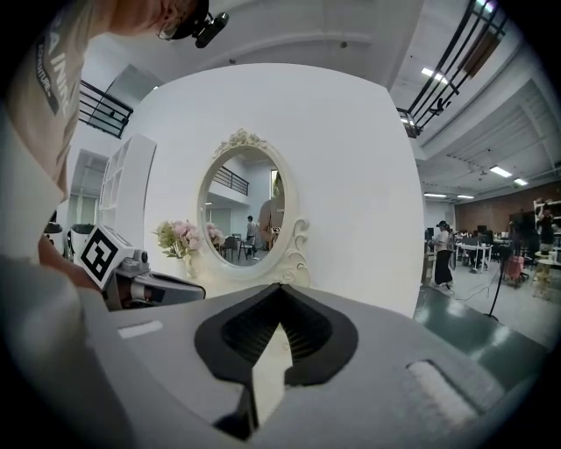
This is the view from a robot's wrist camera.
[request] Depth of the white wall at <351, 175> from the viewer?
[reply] approx. 19.7 inches
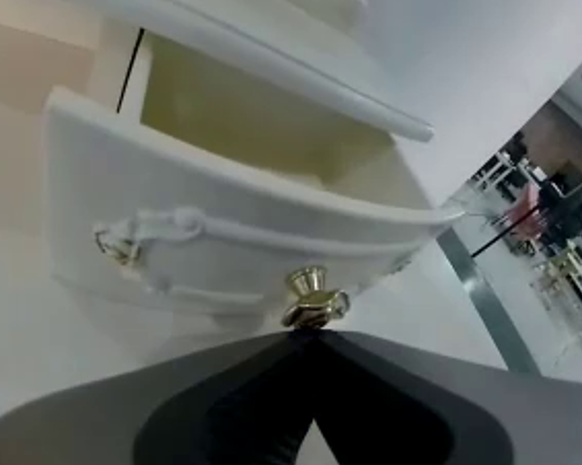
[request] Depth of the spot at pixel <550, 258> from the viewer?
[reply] approx. 141.5 inches
